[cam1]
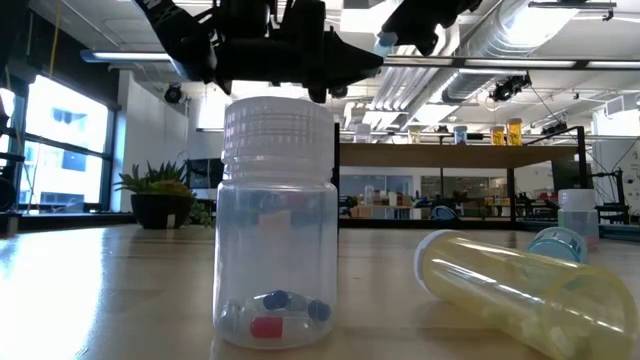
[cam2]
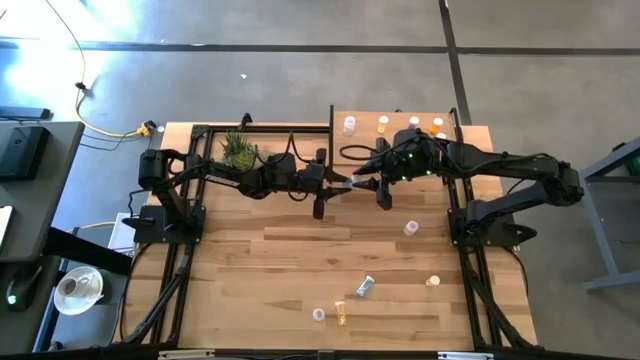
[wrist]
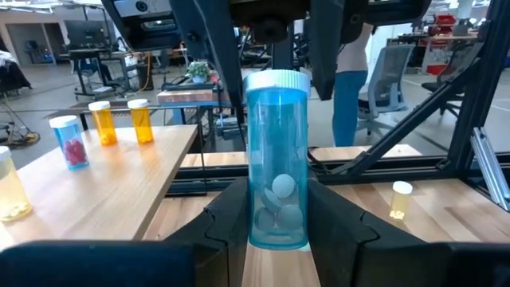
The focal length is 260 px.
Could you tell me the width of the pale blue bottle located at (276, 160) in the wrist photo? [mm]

Looks like 21 mm.

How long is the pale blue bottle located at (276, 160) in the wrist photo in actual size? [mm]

It's about 61 mm long.

